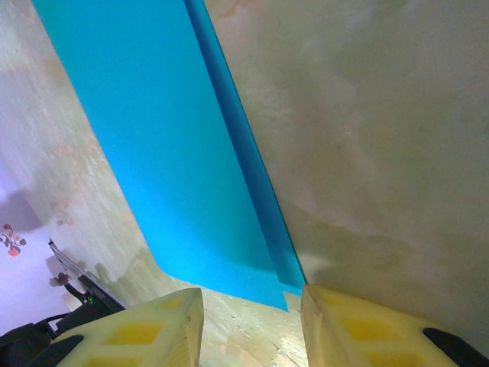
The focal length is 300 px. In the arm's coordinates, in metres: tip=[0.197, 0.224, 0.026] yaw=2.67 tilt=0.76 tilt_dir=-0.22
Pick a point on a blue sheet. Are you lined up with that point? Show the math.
Blue sheet: at (143, 61)
Where the gripper would land if lowered straight down: (279, 273)
Offset right in the picture: about -0.056 m
Offset up in the picture: about 0.062 m
Picture right, in the arm's axes = (cos(yaw), sin(yaw)) = (cos(2.67), sin(2.67)) = (-0.891, 0.454)
Picture up, in the arm's axes = (-sin(yaw), cos(yaw)) = (-0.454, -0.891)
Move = offset right * picture right + offset up * picture up = -0.056 * (-0.891, 0.454) + 0.062 * (-0.454, -0.891) = (0.022, -0.081) m
Goal = tip + move = (0.197, 0.224) + (0.022, -0.081) = (0.219, 0.143) m
Distance to move = sqrt(0.022^2 + (-0.081)^2) = 0.084 m
Lined up (within 0.02 m)? 0.084 >= 0.02, so no
